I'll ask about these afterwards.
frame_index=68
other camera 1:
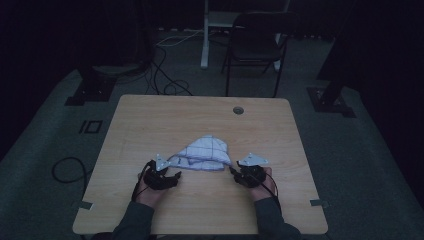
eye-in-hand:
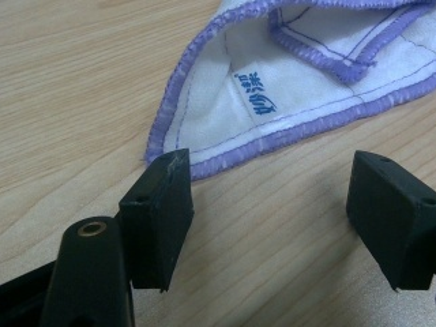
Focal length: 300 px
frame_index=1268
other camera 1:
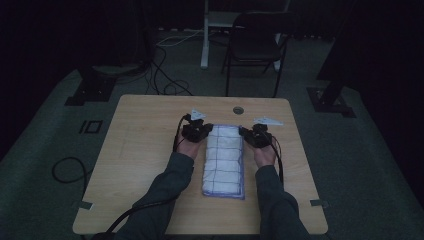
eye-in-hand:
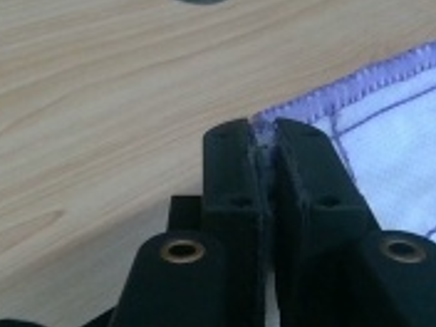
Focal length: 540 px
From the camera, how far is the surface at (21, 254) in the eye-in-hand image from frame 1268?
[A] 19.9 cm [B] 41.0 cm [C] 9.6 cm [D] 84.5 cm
A
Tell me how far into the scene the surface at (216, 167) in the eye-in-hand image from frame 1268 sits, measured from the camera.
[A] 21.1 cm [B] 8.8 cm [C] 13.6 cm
B
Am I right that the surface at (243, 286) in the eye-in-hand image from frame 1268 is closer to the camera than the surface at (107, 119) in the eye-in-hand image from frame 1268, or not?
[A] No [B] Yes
B
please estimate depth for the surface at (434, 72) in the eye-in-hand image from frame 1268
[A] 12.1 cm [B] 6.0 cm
A
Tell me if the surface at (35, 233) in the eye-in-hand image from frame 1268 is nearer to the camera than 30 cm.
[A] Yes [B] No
A
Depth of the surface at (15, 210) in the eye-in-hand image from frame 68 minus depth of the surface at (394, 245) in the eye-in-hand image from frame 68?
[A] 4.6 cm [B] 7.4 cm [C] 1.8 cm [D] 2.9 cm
A
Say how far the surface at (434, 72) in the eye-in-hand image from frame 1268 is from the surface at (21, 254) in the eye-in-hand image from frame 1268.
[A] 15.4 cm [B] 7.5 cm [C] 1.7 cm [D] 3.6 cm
A
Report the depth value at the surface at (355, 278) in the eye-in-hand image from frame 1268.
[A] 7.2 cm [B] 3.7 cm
A
